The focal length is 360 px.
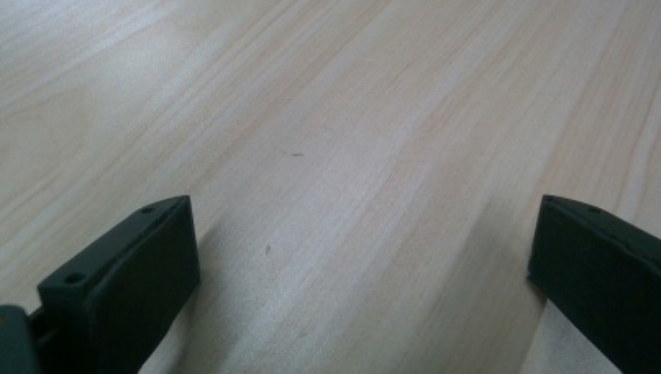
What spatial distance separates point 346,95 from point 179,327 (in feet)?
0.297

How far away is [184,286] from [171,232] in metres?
0.017

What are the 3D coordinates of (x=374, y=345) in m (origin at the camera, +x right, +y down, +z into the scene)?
(0.011, 0.041, 0.092)

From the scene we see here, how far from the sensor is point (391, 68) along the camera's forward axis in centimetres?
13.5

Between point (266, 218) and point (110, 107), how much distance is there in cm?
7.2

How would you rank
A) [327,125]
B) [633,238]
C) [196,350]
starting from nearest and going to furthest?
[633,238], [196,350], [327,125]

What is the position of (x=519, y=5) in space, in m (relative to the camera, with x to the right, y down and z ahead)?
(0.081, -0.078, 0.153)

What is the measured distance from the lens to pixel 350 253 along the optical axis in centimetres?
10.2

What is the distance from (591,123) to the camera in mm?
125

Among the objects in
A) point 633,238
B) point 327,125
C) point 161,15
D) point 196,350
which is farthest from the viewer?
point 161,15

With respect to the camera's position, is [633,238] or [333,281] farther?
[333,281]

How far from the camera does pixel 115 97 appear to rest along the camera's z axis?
0.127 metres

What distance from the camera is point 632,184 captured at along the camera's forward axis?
11.4 centimetres

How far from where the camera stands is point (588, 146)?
120 millimetres

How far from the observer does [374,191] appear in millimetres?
112

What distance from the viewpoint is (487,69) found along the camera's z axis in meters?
0.135

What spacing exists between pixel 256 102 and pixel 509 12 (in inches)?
4.49

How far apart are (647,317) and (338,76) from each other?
10.9cm

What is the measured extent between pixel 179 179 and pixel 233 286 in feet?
0.129

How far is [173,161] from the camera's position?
115mm

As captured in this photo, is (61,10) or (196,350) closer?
(196,350)

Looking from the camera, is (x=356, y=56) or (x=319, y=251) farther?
(x=356, y=56)

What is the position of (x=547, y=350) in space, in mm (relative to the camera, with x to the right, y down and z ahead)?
(56, 42, 92)
